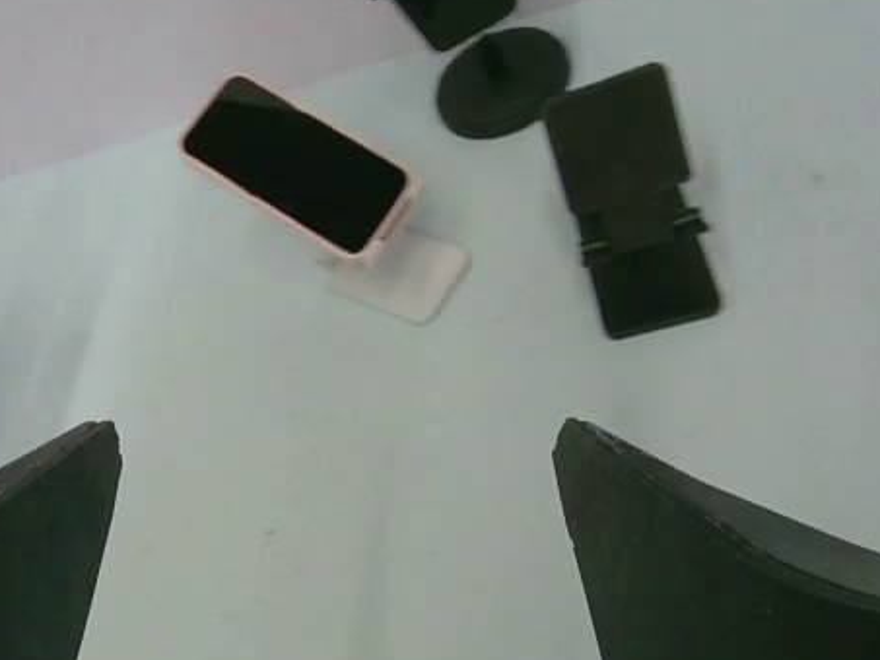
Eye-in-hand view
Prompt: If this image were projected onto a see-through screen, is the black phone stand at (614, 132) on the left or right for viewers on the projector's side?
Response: right

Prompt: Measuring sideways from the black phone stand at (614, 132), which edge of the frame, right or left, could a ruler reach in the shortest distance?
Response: right

